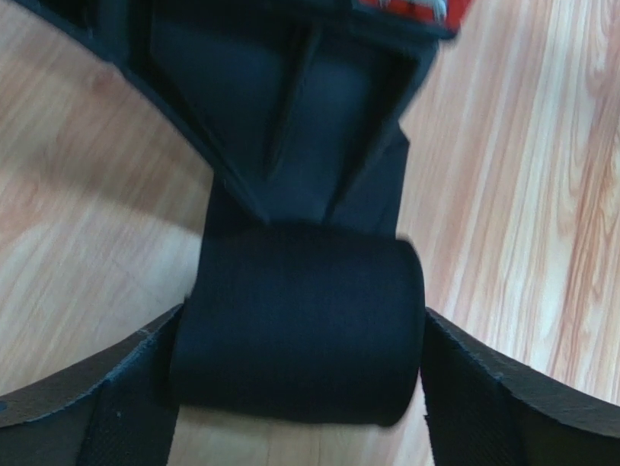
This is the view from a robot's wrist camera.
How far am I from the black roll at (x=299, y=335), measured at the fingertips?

0.029 m.

